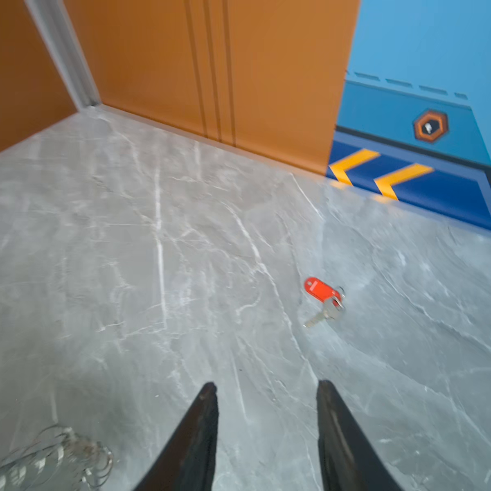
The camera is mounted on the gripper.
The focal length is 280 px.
**Question:** If arms enter from the left and right edges of the photo and the nearer arm always does the grasp, should the right arm take the key at (332, 311)?
**Answer:** yes

**Question:** Should a hand pushing the orange-red tag at (316, 287) toward the gripper rest on its right side, camera's view?
**Answer:** yes

**Question:** Is the key at (332, 311) closer to the image's right edge than to its left edge?
**Answer:** yes

**Question:** If I crop the image to keep only what lies left of the gripper, will the orange-red tag at (316, 287) still be in the crop?
**Answer:** no

